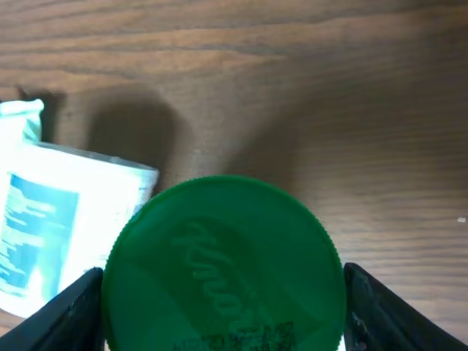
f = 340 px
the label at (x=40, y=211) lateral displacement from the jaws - 9 centimetres to the left
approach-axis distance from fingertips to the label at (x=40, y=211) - 7 centimetres
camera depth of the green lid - 8 centimetres
